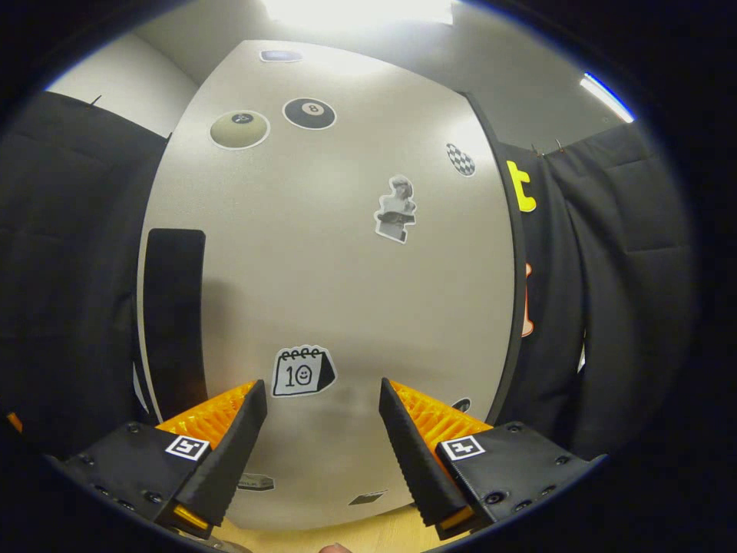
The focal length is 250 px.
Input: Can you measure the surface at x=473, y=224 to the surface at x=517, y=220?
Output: roughly 83 mm
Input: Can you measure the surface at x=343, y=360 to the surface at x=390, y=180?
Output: roughly 149 mm
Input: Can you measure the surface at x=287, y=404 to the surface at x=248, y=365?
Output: roughly 41 mm
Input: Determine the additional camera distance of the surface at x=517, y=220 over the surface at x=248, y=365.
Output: roughly 116 mm
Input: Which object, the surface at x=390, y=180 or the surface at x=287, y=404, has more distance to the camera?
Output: the surface at x=390, y=180
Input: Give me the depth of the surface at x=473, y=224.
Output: roughly 210 mm
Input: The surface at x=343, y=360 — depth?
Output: roughly 150 mm
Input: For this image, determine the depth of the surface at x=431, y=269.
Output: roughly 184 mm
